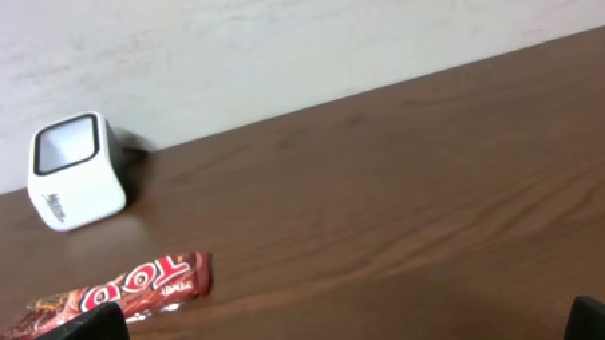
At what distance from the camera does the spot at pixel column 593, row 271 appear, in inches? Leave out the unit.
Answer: 10.3
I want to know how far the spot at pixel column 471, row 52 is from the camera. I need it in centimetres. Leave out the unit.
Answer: 59.3
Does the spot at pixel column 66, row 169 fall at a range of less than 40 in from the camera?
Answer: yes
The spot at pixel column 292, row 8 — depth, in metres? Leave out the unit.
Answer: 0.546
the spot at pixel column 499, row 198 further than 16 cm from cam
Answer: yes
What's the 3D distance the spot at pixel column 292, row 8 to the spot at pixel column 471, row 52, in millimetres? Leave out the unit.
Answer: 255
